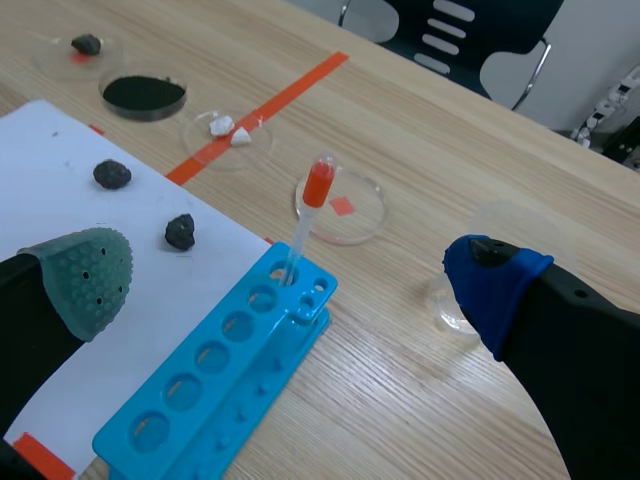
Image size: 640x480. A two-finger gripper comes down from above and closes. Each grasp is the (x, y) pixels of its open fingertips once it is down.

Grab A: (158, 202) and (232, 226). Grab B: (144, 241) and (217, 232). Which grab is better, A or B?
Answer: B

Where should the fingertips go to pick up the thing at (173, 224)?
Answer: [[153, 237], [207, 235]]

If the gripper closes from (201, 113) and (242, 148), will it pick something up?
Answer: No

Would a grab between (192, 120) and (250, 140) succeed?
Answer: No

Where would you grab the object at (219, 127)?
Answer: [[197, 145], [244, 117]]

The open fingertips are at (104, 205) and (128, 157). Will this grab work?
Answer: Yes

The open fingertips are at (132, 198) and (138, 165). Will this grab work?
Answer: No

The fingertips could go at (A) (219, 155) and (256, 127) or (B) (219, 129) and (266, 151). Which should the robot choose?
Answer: A

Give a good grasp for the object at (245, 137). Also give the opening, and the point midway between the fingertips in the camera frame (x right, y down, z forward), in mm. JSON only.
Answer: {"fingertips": [[220, 159], [256, 124]], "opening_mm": 67, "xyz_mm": [-90, -101, 407]}

